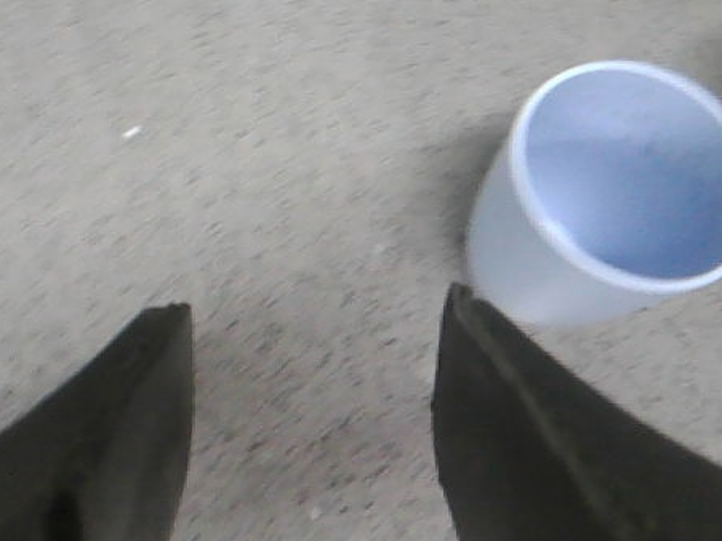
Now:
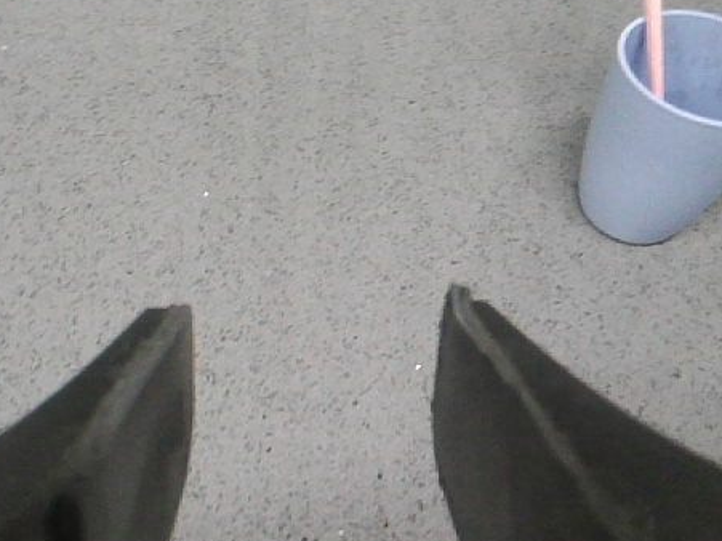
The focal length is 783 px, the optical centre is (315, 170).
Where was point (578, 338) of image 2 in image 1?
hidden
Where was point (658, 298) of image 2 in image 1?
hidden
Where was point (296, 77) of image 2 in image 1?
[77, 114]
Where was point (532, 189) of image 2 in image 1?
[408, 257]
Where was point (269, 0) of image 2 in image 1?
out of view
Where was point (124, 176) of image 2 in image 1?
out of view
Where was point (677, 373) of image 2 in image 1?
hidden
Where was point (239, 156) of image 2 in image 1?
[4, 268]
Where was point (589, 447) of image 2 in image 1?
on the gripper
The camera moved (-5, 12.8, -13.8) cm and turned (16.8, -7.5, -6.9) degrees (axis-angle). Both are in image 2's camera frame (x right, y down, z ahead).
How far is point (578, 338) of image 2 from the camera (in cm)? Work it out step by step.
In image 1: hidden, so can't triangulate
Depth ≈ 38.0 cm
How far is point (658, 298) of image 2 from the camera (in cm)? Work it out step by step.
In image 1: hidden, so can't triangulate
Depth ≈ 39.6 cm
